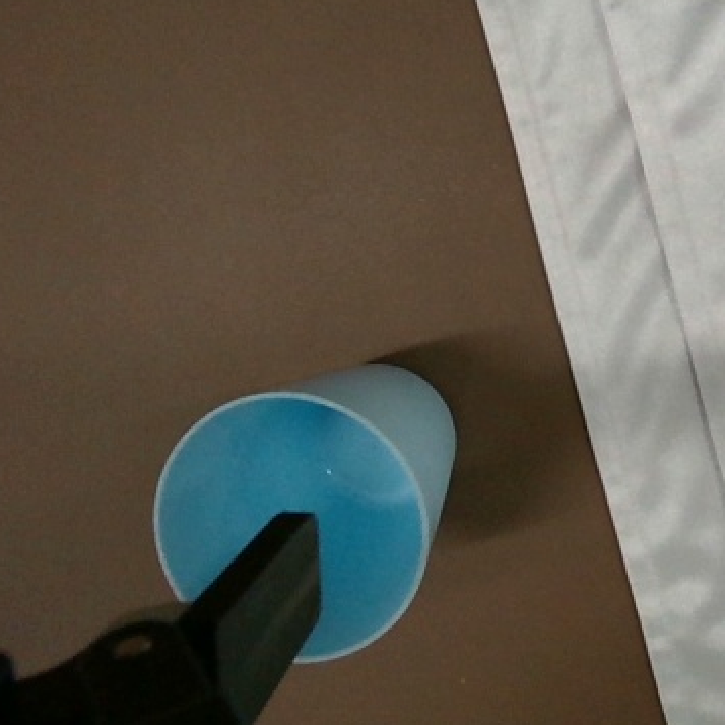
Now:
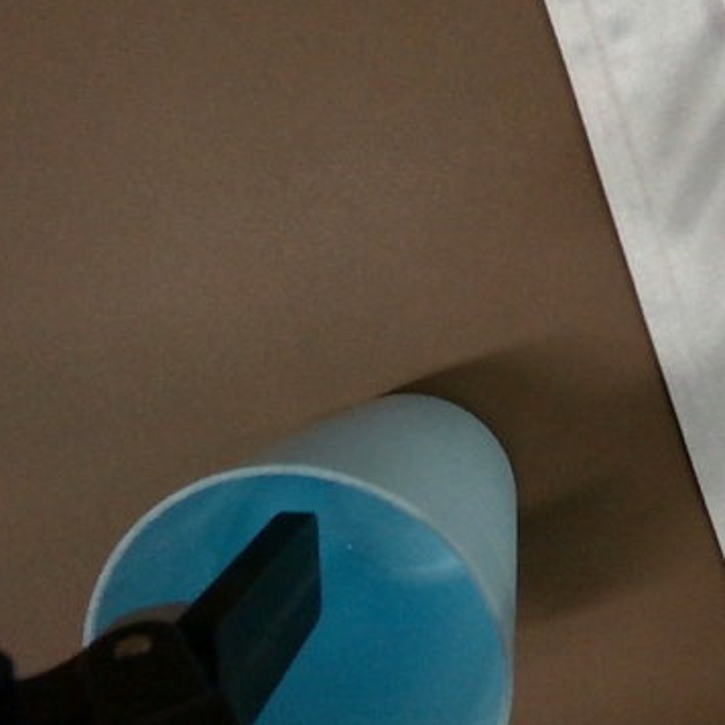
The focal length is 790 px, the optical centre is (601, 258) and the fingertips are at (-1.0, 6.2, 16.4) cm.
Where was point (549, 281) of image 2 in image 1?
[490, 287]
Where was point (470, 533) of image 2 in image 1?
[421, 469]
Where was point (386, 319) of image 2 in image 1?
[370, 308]
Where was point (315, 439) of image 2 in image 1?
[314, 386]
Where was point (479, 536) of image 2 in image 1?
[426, 473]
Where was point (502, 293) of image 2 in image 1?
[456, 294]
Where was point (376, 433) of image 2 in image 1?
[358, 388]
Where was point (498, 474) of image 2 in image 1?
[444, 427]
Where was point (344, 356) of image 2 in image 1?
[336, 333]
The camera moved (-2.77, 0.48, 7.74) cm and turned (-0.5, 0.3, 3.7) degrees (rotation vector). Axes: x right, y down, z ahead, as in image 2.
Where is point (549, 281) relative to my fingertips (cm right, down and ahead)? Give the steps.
Same point in image 1: (490, 287)
Lens distortion: small
Corrected for the turn = (490, 287) rotated by (0.5, -0.3, -3.7) degrees = (488, 287)
Disparity in x = 488 − 549 = -61 px
Pixels from centre = 488 − 601 = -113 px
Depth = (focal length × move right − pixels from centre × move ahead) ÷ disparity = (790 × (-2.77) − (-113) × 7.74) ÷ (-61) = (-2188.3 − (-874.62)) ÷ (-61) = -1313.68 ÷ (-61) = 21.5 cm
Right of the camera = (x − centre x) × depth ÷ focal length = (549 − 601) × 21.5 ÷ 790 = -1.4 cm
Down from the camera = (y − centre y) × depth ÷ focal length = (281 − 258) × 21.5 ÷ 790 = 0.6 cm
Offset = (right, down, depth) − fingertips = (-1.4, 0.6, 21.5) − (-1.0, 6.2, 16.4) = (-0.4, -5.6, 5.1) cm
Would the fingertips close on that exact spot? no
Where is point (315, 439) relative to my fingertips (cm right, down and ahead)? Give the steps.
Same point in image 1: (314, 386)
Lens distortion: small
Corrected for the turn = (314, 386) rotated by (0.5, -0.3, -3.7) degrees = (318, 398)
Disparity in y = 398 − 439 = -41 px
Pixels from centre = 398 − 258 = 140 px
Depth = (focal length × move down − pixels from centre × move ahead) ÷ disparity = (790 × 0.48 − 140 × 7.74) ÷ (-41) = (379.2 − 1083.6) ÷ (-41) = -704.4 ÷ (-41) = 17.2 cm
Right of the camera = (x − centre x) × depth ÷ focal length = (315 − 601) × 17.2 ÷ 790 = -6.2 cm
Down from the camera = (y − centre y) × depth ÷ focal length = (439 − 258) × 17.2 ÷ 790 = 3.9 cm
Offset = (right, down, depth) − fingertips = (-6.2, 3.9, 17.2) − (-1.0, 6.2, 16.4) = (-5.2, -2.3, 0.8) cm
Would the fingertips close on that exact spot? no
